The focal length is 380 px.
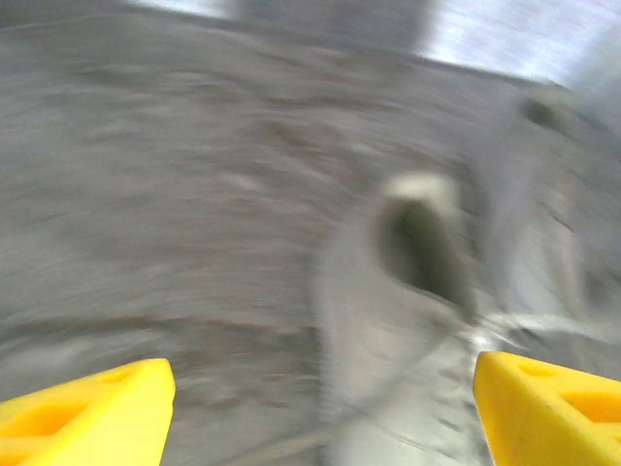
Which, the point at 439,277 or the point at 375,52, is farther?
the point at 375,52

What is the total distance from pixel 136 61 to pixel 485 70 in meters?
0.59

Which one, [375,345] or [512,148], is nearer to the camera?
[375,345]

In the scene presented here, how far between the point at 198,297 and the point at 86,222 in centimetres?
9.9

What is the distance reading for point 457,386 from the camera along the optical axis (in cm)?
19.5

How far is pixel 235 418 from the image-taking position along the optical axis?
236mm

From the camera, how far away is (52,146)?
30.3cm

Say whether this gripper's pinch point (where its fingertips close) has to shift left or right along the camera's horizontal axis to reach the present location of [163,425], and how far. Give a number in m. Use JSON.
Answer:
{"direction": "left", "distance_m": 0.037}

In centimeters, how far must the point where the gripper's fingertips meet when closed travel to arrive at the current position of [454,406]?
13.5

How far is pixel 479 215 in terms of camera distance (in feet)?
1.44

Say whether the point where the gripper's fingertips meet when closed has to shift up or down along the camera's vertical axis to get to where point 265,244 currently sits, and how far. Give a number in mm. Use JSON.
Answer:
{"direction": "up", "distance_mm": 26}

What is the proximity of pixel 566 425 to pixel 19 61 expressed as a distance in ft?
1.50

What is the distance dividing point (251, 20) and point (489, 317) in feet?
1.52

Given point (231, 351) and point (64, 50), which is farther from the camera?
point (64, 50)

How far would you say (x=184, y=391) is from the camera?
236 millimetres

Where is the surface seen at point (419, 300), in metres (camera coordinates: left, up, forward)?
(-0.057, -0.037, 0.209)

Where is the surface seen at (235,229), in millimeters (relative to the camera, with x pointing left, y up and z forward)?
(66, 3, 316)

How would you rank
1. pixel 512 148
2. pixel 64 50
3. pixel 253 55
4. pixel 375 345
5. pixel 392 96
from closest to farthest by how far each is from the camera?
pixel 375 345 < pixel 64 50 < pixel 512 148 < pixel 253 55 < pixel 392 96

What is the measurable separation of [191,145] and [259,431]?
0.25m

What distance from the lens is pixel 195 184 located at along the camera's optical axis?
32.8cm

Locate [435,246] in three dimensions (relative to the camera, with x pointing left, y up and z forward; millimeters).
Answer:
(-80, -8, 254)

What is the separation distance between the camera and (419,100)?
546 millimetres

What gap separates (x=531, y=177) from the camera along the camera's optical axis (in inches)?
15.10

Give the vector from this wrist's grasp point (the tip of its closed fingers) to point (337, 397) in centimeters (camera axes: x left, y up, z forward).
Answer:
(-1.2, -6.6, 14.2)

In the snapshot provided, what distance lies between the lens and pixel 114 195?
11.67 inches

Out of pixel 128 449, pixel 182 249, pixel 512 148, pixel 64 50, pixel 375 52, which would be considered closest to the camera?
pixel 128 449

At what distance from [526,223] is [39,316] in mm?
396
